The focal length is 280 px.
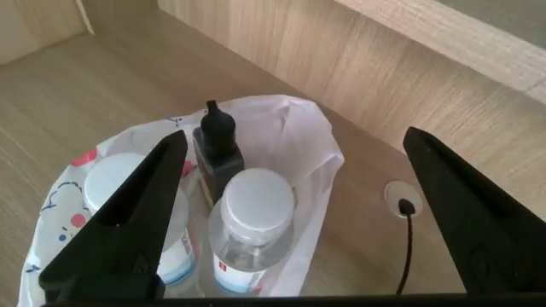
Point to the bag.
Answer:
[311,140]

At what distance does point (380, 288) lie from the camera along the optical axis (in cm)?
30.8

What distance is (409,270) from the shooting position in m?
0.322

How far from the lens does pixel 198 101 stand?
0.402m

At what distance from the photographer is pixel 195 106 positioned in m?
0.396

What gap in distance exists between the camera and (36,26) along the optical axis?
411 millimetres

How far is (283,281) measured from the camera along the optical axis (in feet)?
0.913

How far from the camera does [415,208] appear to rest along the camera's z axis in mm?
366

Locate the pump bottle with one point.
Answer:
[217,158]
